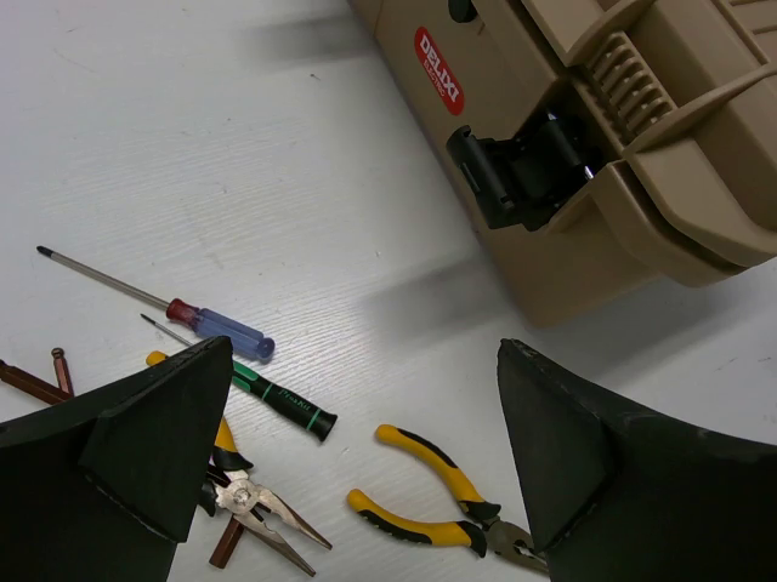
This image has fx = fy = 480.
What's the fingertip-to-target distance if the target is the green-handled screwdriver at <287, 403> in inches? approx. 6.8 inches
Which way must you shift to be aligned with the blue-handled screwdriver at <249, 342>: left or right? left
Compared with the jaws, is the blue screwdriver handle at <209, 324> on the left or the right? left
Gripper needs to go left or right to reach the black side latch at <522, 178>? right
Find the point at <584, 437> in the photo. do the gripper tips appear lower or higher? higher
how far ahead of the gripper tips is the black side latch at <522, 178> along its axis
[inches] approx. 4.9 inches
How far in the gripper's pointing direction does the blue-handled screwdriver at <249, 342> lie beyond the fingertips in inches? approx. 3.7 inches
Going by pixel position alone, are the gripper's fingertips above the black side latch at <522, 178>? no
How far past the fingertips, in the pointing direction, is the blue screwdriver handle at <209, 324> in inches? approx. 4.0 inches
